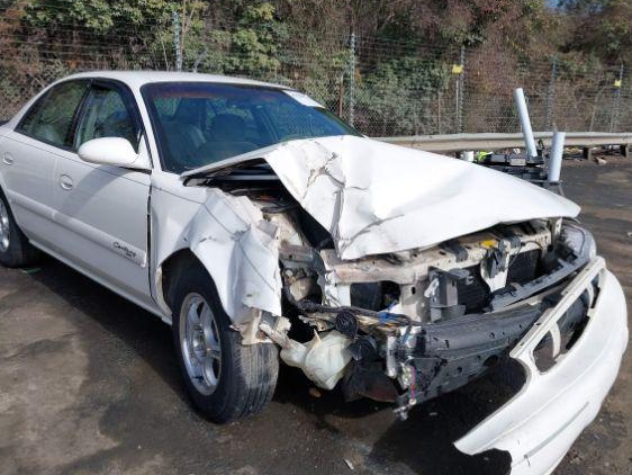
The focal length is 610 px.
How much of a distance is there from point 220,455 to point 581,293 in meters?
1.85

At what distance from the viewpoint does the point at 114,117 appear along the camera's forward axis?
3.74 m

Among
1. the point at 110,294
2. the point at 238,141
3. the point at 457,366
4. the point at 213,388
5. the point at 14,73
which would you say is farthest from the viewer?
the point at 14,73

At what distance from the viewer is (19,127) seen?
15.6 feet

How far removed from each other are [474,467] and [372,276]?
3.30 ft

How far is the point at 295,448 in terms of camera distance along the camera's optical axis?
2797 millimetres

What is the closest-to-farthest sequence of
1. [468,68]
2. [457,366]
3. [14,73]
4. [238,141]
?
[457,366], [238,141], [14,73], [468,68]

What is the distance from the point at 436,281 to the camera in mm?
2527

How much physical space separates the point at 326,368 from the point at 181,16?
9.38 metres

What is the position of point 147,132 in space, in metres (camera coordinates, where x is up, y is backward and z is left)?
(0.59, -3.38, 0.94)

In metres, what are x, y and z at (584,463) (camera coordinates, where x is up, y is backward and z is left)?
(-1.03, -2.75, -1.22)

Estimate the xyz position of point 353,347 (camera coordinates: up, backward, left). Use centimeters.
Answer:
(-44, -240, -15)

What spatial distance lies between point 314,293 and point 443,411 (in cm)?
107

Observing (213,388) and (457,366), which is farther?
(213,388)

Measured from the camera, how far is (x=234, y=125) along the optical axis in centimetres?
374

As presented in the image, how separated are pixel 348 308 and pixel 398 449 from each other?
852mm

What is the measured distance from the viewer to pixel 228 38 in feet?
33.6

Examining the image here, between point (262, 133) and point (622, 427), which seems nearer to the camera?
point (622, 427)

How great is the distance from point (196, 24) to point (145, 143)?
793 cm

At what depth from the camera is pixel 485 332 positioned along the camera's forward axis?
2421 mm

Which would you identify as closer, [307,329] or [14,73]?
[307,329]

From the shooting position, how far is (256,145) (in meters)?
3.65

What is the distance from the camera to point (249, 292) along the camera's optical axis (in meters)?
2.46
